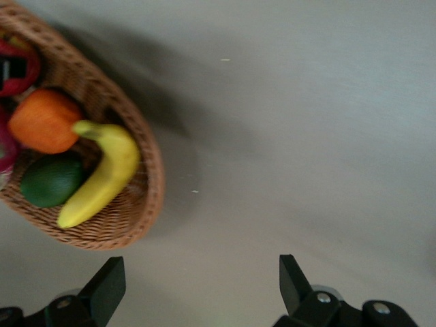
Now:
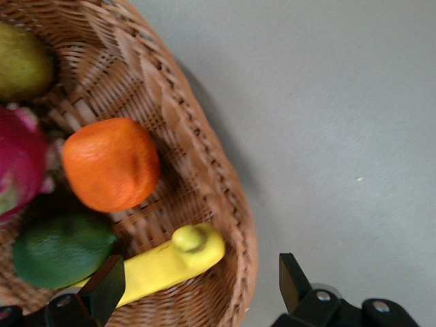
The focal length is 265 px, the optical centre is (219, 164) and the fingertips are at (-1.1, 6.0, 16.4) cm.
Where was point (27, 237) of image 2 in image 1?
[26, 175]
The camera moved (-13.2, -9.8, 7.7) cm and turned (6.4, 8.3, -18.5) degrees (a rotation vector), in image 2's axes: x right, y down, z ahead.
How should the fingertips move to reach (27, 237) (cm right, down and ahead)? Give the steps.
Match in image 1: (26, 175)
Lens distortion: small
Corrected for the turn = (26, 175) rotated by (-6.4, -8.3, 18.5) degrees = (-36, 131)
Shift in y = 131 - 237 = -106 px
Pixels from centre = 131 - 164 = -33 px
Depth = (focal length * move down - pixels from centre * move ahead) / shift = (265 * (-9.8) - (-33) * 7.7) / (-106) = (-2597 - (-254.1)) / (-106) = -2342.9 / (-106) = 22.1 cm
Right of the camera ~ -16.2 cm
Down from the camera ~ 6.2 cm
From the fingertips = (right, down, depth) - fingertips = (-16.2, 6.2, 22.1) - (-1.1, 6.0, 16.4) = (-15.1, 0.2, 5.7) cm
Between the fingers? no
